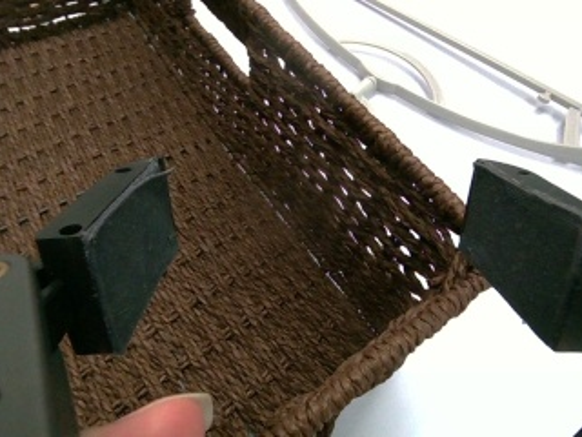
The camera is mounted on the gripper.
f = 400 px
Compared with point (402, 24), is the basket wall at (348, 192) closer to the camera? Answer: yes
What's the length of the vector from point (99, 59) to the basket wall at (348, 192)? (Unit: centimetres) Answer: approximately 26.0 centimetres
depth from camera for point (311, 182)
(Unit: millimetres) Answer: approximately 204 millimetres
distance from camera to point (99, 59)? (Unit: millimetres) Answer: approximately 321 millimetres
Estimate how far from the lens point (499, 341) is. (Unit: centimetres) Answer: approximately 22.8 centimetres
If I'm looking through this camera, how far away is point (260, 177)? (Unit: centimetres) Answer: approximately 26.1 centimetres
